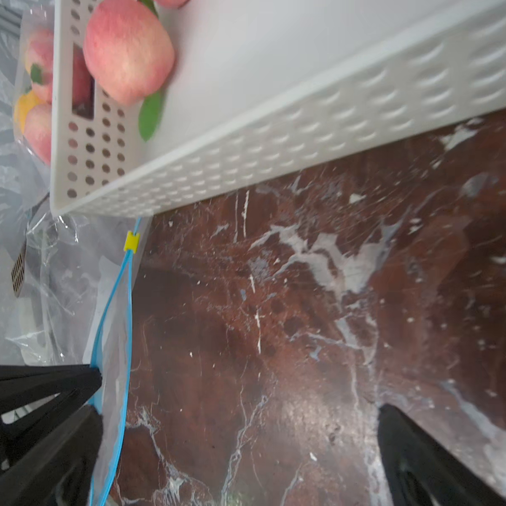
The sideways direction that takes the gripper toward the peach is left.
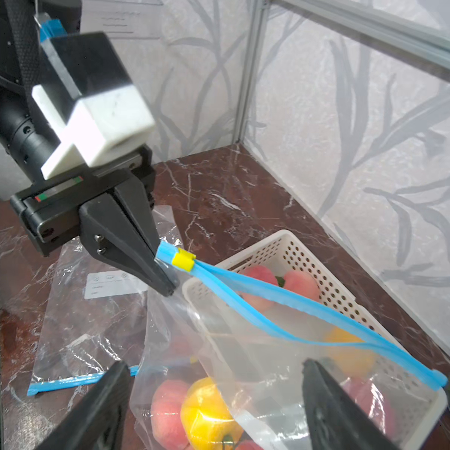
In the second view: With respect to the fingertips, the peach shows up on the right side of the frame.
